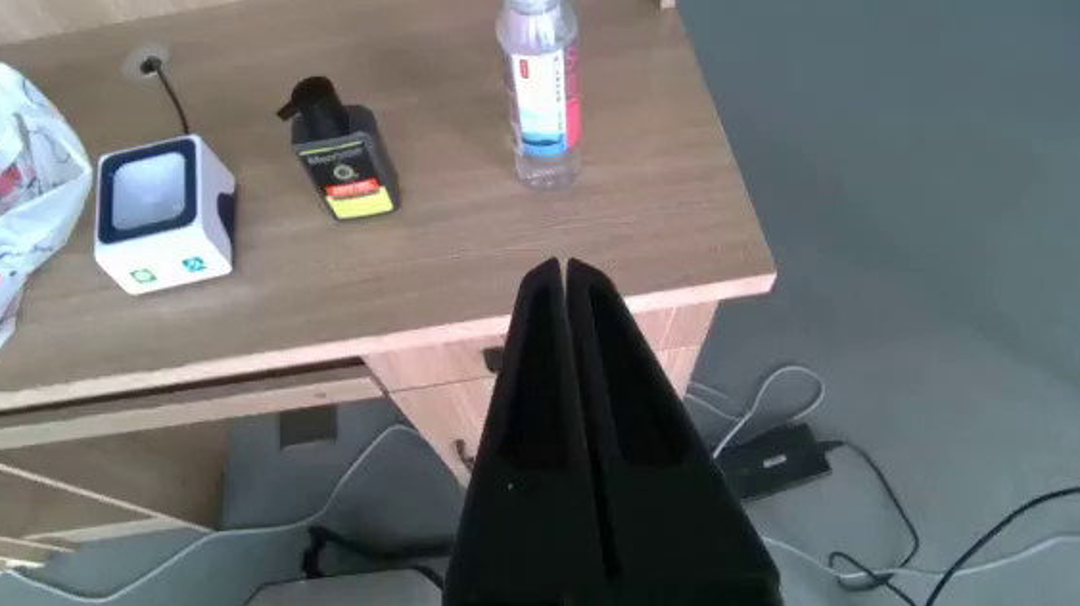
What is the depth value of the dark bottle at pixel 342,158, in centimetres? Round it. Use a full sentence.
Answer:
The dark bottle at pixel 342,158 is at a depth of 49 cm.
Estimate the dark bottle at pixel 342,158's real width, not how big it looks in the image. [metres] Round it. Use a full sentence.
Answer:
The dark bottle at pixel 342,158 has a width of 0.07 m.
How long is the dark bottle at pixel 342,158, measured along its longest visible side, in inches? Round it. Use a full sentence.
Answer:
The true length of the dark bottle at pixel 342,158, not its pixel size, is 5 in.
